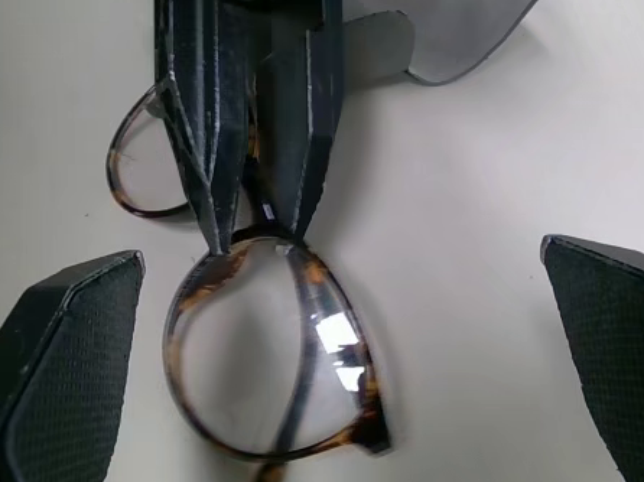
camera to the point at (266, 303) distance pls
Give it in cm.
It's roughly 14.9 centimetres from the lens.
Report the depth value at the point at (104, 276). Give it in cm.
The point at (104, 276) sits about 8.3 centimetres away.
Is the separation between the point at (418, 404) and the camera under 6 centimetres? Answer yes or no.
No
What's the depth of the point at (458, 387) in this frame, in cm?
14.2 centimetres, roughly.
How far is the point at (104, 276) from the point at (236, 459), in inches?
approx 2.5 inches
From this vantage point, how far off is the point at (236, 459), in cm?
Its depth is about 12.7 centimetres.
